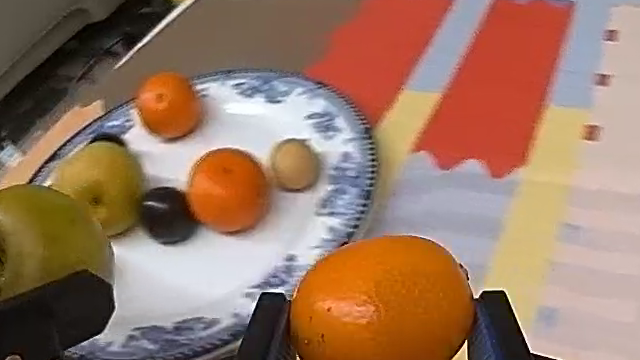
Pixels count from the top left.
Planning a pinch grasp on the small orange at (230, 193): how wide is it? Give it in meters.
0.042
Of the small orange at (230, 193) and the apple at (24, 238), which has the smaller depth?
apple
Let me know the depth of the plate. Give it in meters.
0.266
